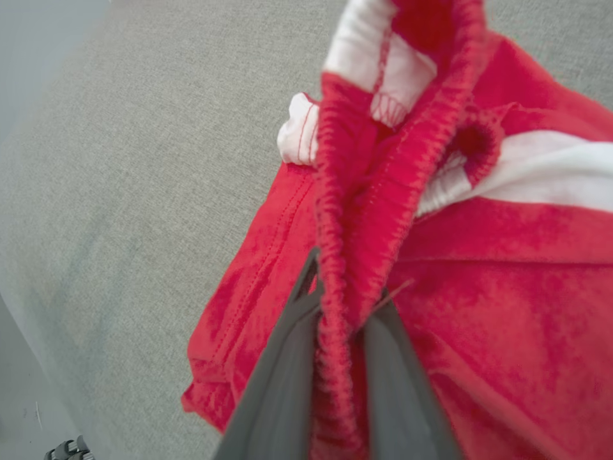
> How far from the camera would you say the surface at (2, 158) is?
It's 15 inches away.
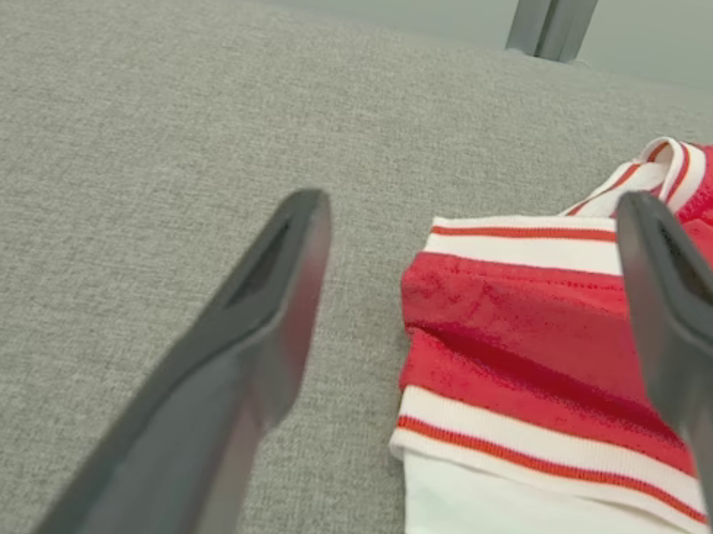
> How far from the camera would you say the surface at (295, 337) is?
It's 4 inches away.
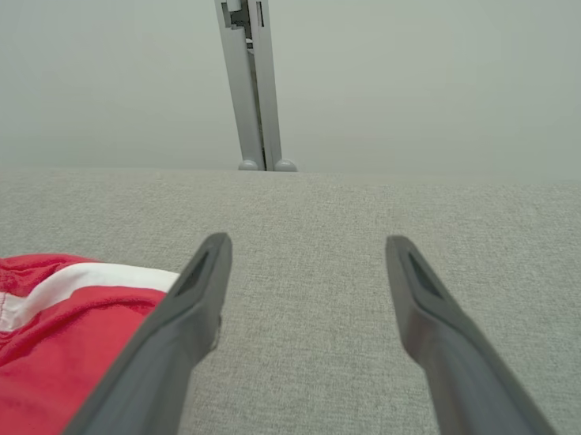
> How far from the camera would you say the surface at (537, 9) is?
It's 21 inches away.
